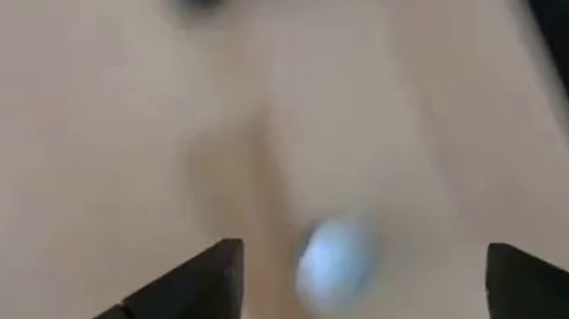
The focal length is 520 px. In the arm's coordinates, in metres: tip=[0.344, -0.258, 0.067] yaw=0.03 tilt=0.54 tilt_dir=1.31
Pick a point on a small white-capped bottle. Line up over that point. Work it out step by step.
Small white-capped bottle: at (336, 262)
Spot straight below the gripper: (358, 268)
Gap right in the picture ~ -0.005 m
Gap up in the picture ~ 0.001 m
Picture right, in the arm's axes = (cos(yaw), sin(yaw)) = (cos(0.03), sin(0.03)) = (1.000, 0.030)
Picture up, in the arm's axes = (-sin(yaw), cos(yaw)) = (-0.030, 1.000)
Move = gap right * picture right + gap up * picture up = -0.005 * (1.000, 0.030) + 0.001 * (-0.030, 1.000) = (-0.005, 0.001) m
Target = tip + move = (0.344, -0.258) + (-0.005, 0.001) = (0.339, -0.257) m
Distance to move = sqrt((-0.005)**2 + 0.001**2) = 0.005 m
Lined up to begin with (within 0.02 m)? 0.005 < 0.02, so yes
